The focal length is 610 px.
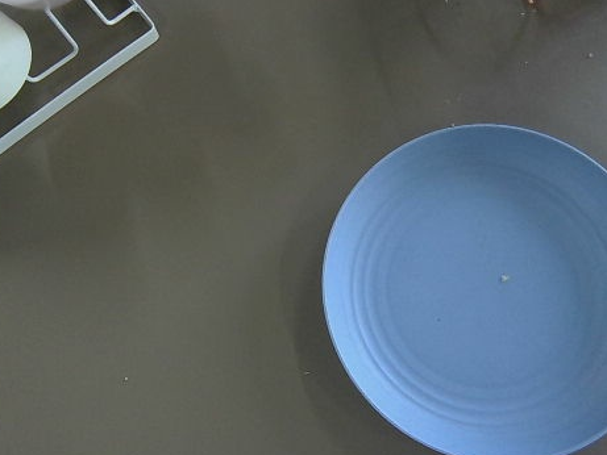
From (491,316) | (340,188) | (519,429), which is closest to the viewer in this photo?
(519,429)

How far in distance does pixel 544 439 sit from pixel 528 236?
137 mm

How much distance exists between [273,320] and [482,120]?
8.46 inches

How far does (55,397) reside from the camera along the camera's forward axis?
0.418 metres

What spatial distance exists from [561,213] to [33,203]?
0.382 m

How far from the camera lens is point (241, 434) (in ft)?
1.344

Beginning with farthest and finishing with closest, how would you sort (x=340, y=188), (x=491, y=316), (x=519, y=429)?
(x=340, y=188) > (x=491, y=316) > (x=519, y=429)

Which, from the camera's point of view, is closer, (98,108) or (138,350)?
(138,350)

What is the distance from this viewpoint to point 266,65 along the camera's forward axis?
47.3 centimetres

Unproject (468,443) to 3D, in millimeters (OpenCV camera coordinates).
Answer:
(105, 138, 391)

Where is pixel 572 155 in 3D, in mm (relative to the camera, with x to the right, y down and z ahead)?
(187, -50, 429)

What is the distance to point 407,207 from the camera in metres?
0.438

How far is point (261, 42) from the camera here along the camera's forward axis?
47.7 centimetres

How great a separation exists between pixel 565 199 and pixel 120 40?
1.161ft

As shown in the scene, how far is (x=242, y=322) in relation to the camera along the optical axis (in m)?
0.427

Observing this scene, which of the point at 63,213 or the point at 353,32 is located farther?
the point at 353,32

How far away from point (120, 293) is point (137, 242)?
3.9 centimetres

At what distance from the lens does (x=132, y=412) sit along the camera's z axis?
1.359 ft

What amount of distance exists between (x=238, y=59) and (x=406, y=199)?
0.169m

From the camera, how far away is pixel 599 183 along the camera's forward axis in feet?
1.395

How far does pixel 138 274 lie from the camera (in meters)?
0.437

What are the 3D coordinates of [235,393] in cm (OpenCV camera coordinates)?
(-4.7, 11.4, 41.6)
